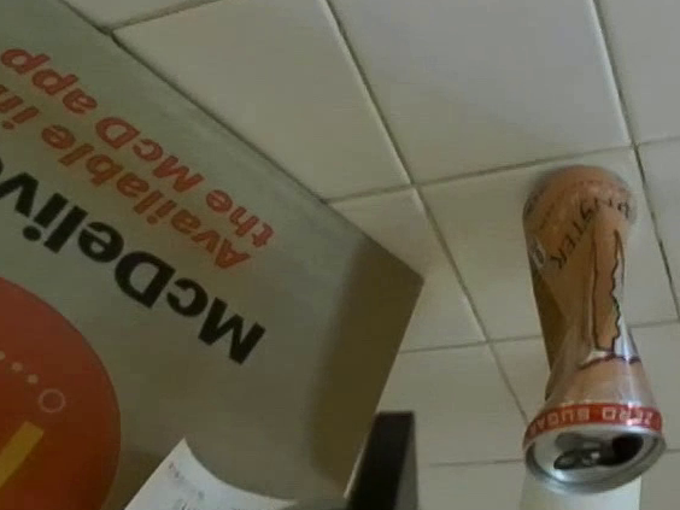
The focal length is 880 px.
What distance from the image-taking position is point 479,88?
1.324 ft

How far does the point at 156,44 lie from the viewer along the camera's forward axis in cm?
44.5

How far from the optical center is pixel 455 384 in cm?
54.0

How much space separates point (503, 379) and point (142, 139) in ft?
0.801

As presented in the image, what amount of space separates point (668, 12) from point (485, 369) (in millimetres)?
244

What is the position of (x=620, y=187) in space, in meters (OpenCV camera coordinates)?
(0.126, -0.031, 0.387)

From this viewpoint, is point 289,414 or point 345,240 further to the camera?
point 345,240

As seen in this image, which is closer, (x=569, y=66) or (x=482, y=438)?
(x=569, y=66)

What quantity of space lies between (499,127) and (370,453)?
11.72 inches

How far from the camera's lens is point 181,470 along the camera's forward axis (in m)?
0.350

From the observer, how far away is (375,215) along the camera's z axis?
471mm

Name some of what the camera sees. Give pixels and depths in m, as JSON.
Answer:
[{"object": "dented can", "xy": [587, 309], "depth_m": 0.338}]

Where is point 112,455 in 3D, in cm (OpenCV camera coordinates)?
(-8.5, 7.7, 35.3)

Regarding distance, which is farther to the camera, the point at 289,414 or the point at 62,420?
the point at 289,414

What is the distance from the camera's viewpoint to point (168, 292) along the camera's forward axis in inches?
15.51

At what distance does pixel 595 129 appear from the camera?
15.65 inches

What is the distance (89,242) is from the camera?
387 mm

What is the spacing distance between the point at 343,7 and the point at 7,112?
145mm
